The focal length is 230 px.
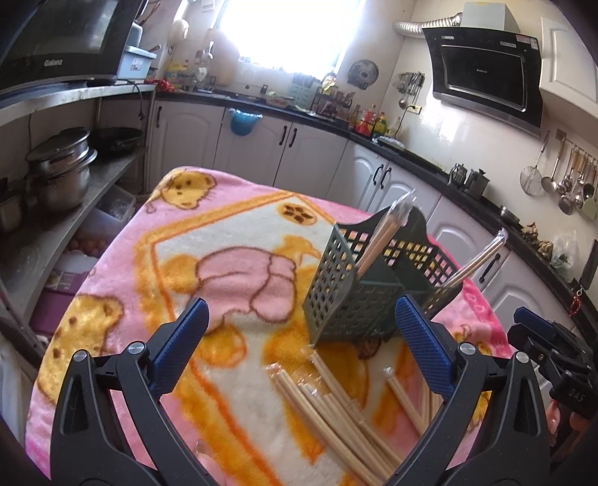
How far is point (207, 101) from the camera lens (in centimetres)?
103.4

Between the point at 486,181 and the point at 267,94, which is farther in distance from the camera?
the point at 267,94

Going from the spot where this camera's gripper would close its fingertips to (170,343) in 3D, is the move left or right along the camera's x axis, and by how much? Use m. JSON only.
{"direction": "left", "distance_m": 0.048}

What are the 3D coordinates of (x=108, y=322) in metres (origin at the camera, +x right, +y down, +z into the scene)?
(-0.202, 0.089, 0.170)

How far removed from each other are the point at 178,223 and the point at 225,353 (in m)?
0.238

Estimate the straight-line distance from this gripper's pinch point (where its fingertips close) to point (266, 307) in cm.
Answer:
15.2

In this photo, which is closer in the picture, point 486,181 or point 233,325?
point 233,325

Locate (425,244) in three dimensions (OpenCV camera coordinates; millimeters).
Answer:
(173, 8, 281)

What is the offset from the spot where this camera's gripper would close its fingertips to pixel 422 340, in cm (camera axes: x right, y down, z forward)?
(5.2, 0.8, -5.1)

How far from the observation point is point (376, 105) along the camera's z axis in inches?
71.82

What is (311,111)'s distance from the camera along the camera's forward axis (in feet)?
5.377

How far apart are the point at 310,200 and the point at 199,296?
412 millimetres

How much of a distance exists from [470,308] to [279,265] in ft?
1.448

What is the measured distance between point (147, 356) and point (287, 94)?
197.0 centimetres

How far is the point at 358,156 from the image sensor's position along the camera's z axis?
53.57 inches

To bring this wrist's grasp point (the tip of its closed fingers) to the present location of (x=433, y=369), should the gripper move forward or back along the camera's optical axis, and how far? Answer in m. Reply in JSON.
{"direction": "back", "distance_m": 0.065}

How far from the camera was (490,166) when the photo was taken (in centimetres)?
98.4

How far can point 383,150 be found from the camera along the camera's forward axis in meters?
1.117

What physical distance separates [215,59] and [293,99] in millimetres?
716

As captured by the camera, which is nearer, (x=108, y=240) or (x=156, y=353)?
(x=156, y=353)

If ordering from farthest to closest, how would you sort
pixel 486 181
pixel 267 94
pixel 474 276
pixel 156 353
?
pixel 267 94 > pixel 486 181 > pixel 474 276 > pixel 156 353

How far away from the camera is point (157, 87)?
85.3cm

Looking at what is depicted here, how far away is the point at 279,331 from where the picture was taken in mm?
246

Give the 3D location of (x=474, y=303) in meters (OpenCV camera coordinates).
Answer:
(0.430, 0.158, 0.425)

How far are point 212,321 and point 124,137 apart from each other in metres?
1.128

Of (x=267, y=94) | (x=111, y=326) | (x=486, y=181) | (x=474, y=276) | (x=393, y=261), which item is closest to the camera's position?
(x=111, y=326)

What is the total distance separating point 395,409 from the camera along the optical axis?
18.7 cm
